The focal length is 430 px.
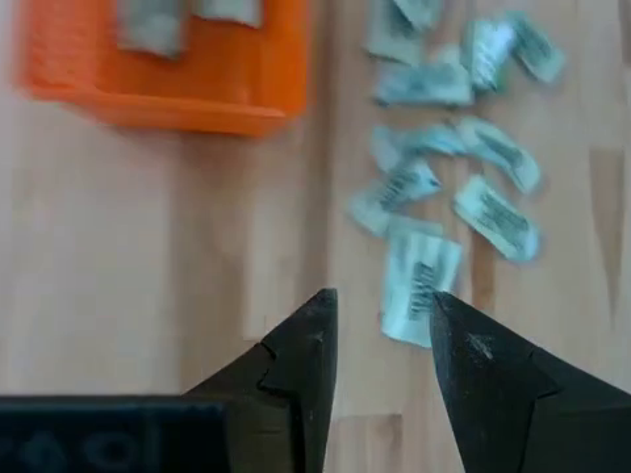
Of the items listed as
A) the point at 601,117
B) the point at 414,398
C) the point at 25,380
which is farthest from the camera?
the point at 601,117

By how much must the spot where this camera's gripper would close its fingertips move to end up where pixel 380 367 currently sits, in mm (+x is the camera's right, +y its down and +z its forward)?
(16, 51, 121)

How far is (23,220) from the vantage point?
213 millimetres

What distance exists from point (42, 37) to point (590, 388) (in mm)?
222

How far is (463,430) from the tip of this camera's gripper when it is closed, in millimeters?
33

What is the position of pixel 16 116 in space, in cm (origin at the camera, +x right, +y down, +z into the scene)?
(-14.6, -5.9, 22.0)

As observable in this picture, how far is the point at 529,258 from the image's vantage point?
0.820 feet

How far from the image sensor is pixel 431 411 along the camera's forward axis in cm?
23.0

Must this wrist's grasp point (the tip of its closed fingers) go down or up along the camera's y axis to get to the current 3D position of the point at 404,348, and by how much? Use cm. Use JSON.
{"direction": "down", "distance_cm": 4.2}

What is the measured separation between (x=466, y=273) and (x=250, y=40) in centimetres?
18.4

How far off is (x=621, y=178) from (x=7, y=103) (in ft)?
1.208

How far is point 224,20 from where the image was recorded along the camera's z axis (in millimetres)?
245

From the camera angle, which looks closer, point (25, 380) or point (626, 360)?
point (25, 380)

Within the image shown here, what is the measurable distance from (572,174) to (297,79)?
0.659ft

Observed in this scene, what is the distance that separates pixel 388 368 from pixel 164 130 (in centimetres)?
17.5

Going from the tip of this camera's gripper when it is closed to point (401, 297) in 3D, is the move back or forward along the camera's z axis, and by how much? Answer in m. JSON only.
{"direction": "forward", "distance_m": 0.125}

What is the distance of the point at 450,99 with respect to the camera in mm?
254

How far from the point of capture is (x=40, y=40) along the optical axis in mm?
182

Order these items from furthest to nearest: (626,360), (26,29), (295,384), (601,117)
(601,117)
(626,360)
(26,29)
(295,384)

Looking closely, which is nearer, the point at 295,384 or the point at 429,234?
the point at 295,384

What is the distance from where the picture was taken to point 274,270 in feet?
0.751

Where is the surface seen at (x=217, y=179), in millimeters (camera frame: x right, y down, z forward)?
(-51, -30, 232)

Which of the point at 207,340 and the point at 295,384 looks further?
the point at 207,340

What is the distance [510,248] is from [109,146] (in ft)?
0.756

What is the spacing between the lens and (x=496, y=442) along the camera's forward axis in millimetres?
68

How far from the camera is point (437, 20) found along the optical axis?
272 millimetres

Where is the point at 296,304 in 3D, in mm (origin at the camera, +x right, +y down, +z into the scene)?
(-10, 36, 228)
